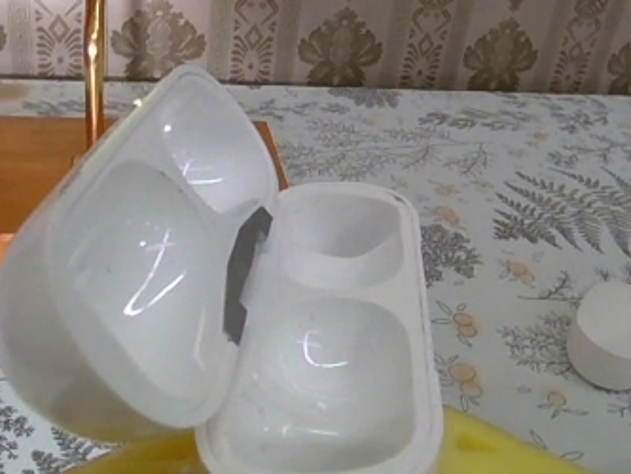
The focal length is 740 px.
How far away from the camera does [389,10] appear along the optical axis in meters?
0.568

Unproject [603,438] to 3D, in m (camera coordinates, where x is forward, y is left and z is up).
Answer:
(0.322, -0.123, -0.086)

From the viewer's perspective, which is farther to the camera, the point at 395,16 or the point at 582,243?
the point at 395,16

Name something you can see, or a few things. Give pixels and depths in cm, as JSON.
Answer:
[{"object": "charging case", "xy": [315, 410], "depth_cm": 6.8}, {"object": "white disc", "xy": [622, 336], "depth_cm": 34.1}]

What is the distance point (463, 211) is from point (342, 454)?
1.324 feet

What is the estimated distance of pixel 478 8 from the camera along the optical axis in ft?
1.918

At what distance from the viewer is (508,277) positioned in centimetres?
40.7

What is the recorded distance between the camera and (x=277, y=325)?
0.076 metres

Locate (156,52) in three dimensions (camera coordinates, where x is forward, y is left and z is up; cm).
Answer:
(54.6, 12.0, 13.9)

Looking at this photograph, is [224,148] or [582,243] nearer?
[224,148]

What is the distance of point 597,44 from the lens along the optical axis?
24.88 inches

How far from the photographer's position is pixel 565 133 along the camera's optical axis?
569mm

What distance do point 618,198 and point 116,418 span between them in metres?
0.494

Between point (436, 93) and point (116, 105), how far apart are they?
25.5 cm

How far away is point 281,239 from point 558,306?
0.331 metres

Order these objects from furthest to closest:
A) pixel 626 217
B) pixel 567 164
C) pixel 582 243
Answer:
pixel 567 164 > pixel 626 217 > pixel 582 243

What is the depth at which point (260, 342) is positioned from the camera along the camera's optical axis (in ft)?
0.241

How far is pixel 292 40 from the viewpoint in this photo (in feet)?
1.854
